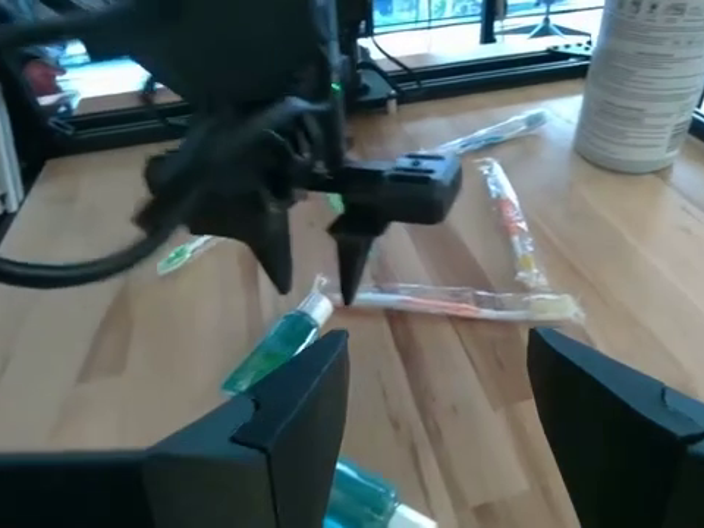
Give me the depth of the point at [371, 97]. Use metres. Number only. 0.602
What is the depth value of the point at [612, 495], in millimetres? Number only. 69
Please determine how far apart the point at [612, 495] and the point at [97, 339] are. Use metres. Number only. 0.371
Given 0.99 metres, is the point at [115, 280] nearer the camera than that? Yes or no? Yes
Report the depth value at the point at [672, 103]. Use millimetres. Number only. 414
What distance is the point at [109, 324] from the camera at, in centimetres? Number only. 37.5
